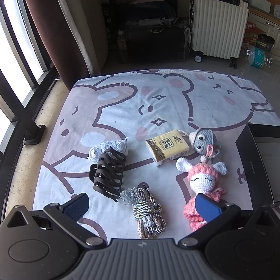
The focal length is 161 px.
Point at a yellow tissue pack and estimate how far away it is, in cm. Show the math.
Pixel: (167, 147)
Endpoints: (149, 153), (185, 140)
Apparent size = √((185 − 149)² + (153 − 140)²) = 38 px
Actual size ≈ 7.9 cm
Depth = focal length × actual size ÷ apparent size = 161 × 7.9 ÷ 38 = 33.5 cm
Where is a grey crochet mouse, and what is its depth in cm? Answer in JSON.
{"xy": [204, 141], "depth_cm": 29.7}
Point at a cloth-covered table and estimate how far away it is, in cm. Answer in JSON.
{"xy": [163, 101], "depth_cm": 42.5}
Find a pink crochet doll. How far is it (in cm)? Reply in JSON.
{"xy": [204, 185], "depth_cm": 25.3}
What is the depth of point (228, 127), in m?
0.366
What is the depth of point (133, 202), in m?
0.262
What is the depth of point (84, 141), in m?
0.376
